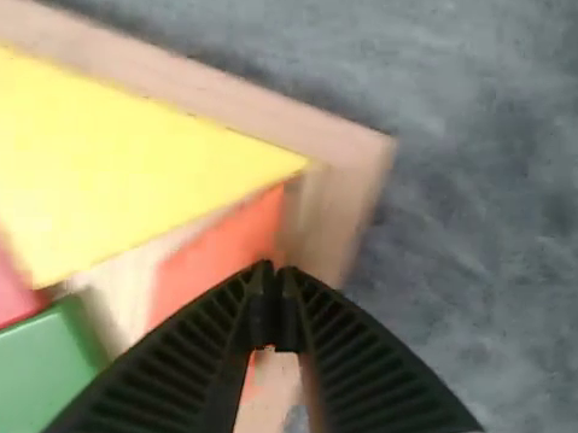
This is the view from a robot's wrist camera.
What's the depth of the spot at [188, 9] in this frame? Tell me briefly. About 4.9 inches.
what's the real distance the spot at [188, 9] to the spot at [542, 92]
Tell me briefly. Around 3.3 inches.
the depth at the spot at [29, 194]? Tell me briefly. Somewhere near 5.0 inches.
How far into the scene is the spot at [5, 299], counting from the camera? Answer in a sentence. The camera is 5.2 inches from the spot at [5, 299].
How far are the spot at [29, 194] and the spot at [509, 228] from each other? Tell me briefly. Looks like 4.5 inches.
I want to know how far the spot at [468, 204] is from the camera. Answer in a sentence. It's about 5.2 inches away.
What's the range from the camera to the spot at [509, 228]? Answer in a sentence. The camera is 5.2 inches from the spot at [509, 228].
